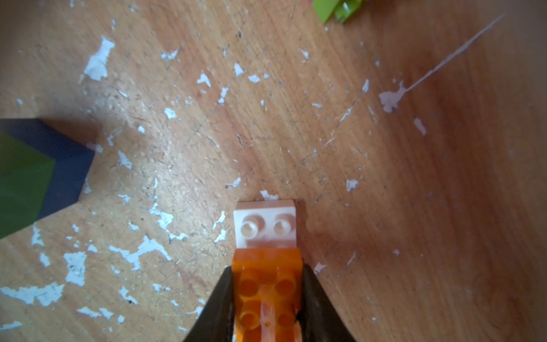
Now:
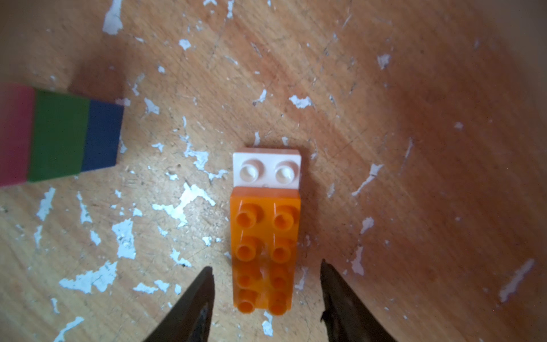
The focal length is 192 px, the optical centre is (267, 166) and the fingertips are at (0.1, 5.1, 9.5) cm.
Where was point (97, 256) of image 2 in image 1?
[44, 276]
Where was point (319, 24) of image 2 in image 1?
[303, 136]
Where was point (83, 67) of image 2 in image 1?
[56, 101]
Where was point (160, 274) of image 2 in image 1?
[106, 304]
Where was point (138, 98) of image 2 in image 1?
[112, 149]
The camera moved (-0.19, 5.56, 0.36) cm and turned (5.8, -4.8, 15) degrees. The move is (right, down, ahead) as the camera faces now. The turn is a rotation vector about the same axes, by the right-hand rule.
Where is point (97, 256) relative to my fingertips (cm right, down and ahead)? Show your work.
In image 1: (44, 276)
Lens distortion: small
Corrected for the turn = (44, 276) rotated by (-5.8, 4.8, -15) degrees = (100, 346)
Shift in y = 346 - 256 = 90 px
Pixels from centre = 346 - 166 = 180 px
Depth = (focal length × move down - pixels from centre × move ahead) / shift = (192 × 5.56 - 180 × 0.36) / 90 = (1067.52 - 64.8) / 90 = 1002.72 / 90 = 11.1 cm
Right of the camera ≈ -9.9 cm
Down from the camera ≈ 4.9 cm
From the fingertips = (right, down, depth) - fingertips = (-9.9, 4.9, 11.1) - (0.1, 5.1, 9.5) = (-10.0, -0.2, 1.6) cm
Would closing now pinch that exact spot? no
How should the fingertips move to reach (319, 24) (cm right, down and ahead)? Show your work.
In image 1: (303, 136)
Lens distortion: small
Corrected for the turn = (303, 136) rotated by (-5.8, 4.8, -15) degrees = (313, 145)
Shift in y = 145 - 24 = 121 px
Pixels from centre = 145 - 166 = -21 px
Depth = (focal length × move down - pixels from centre × move ahead) / shift = (192 × 5.56 - (-21) × 0.36) / 121 = (1067.52 - (-7.56)) / 121 = 1075.08 / 121 = 8.9 cm
Right of the camera ≈ 2.4 cm
Down from the camera ≈ -6.2 cm
From the fingertips = (right, down, depth) - fingertips = (2.4, -6.2, 8.9) - (0.1, 5.1, 9.5) = (2.3, -11.3, -0.6) cm
Would closing now pinch that exact spot? no
